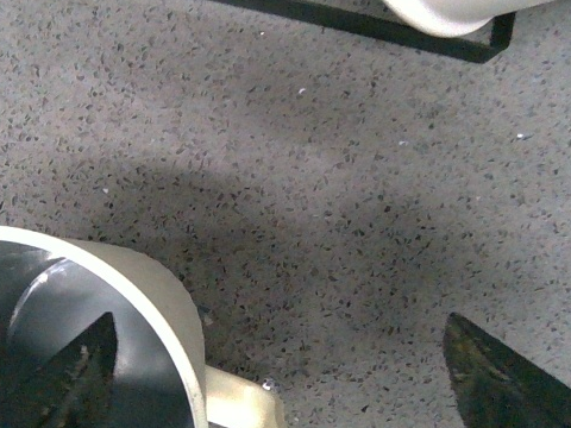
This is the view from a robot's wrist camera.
From the wrist cam's viewpoint, getting the tool on the handle means going down.
To be level with the handle, the gripper must still advance 19 millimeters.
I need to move sideways to line up with the handle, and the move is 6 millimeters left.
